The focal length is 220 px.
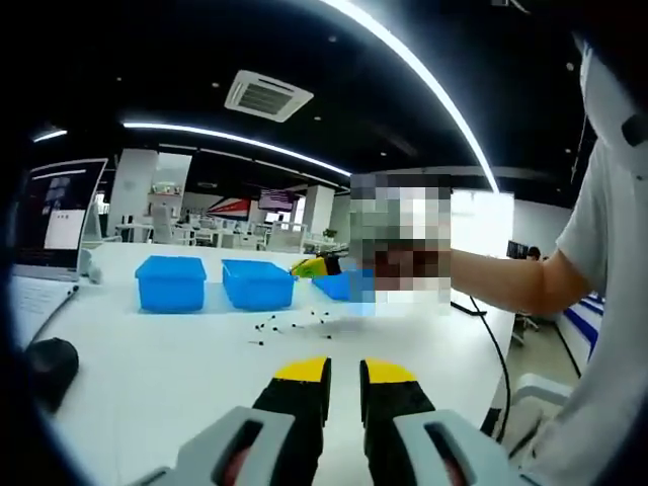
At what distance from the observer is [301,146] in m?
3.621

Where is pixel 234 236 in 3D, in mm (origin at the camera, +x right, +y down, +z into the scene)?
(-1639, -417, 3021)

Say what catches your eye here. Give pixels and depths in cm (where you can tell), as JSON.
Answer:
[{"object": "white table", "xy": [182, 375], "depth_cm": 13.3}, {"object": "open laptop", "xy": [51, 218]}, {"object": "black mouse", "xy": [46, 358]}, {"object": "black cable", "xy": [486, 324]}]

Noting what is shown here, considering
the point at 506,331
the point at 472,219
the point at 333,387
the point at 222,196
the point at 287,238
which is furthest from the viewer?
the point at 222,196

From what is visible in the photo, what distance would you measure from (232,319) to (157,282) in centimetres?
13.0

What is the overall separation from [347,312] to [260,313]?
0.538ft

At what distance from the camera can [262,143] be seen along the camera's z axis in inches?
133.20

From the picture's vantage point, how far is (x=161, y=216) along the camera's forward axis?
5.095 feet

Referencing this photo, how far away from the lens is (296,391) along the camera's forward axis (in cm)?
7.5

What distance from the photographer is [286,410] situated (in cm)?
6.2

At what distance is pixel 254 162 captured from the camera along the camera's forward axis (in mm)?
4603

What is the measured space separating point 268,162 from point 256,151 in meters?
0.590

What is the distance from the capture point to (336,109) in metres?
2.361

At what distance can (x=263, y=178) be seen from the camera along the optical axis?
4.882m

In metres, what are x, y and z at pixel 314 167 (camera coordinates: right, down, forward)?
(-0.622, -2.363, 4.874)

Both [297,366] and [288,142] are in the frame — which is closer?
[297,366]

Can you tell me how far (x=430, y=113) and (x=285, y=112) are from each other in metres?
1.916

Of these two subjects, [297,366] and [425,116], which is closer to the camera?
[297,366]
